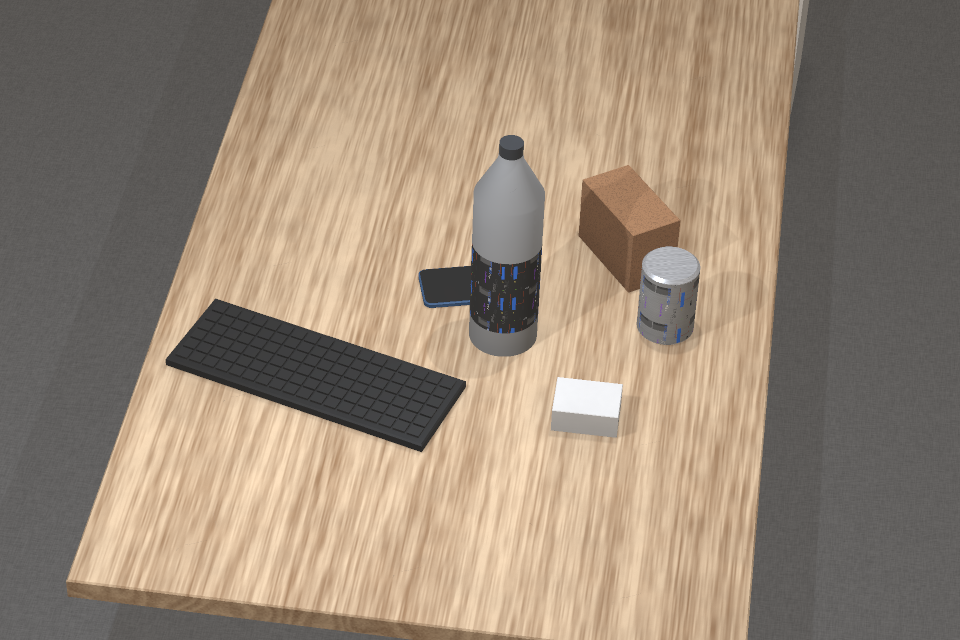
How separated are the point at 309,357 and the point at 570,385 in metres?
0.334

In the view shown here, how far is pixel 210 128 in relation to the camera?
460.4cm

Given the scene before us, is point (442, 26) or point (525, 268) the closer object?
point (525, 268)

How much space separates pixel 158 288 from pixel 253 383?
3.639 feet

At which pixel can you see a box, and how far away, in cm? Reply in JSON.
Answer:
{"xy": [624, 223], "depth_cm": 332.4}

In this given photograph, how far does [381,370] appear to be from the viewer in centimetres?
322.6

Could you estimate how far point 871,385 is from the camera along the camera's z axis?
13.597 feet

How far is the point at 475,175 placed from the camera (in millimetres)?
3549

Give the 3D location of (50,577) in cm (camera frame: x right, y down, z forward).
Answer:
(-63.4, 38.0, 378.2)

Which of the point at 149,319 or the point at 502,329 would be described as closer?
the point at 502,329

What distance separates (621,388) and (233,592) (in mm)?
561

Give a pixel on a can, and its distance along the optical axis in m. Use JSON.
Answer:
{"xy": [668, 295], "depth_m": 3.237}

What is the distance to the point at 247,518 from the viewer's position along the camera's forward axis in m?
3.046

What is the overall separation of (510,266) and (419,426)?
228 mm

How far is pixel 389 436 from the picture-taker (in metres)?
3.143

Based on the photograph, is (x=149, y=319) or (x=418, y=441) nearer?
(x=418, y=441)

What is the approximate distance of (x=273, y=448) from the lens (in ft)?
10.289

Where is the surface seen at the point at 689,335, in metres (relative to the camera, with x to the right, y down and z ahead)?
(0.270, 0.020, 3.302)

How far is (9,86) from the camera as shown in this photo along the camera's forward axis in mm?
4681
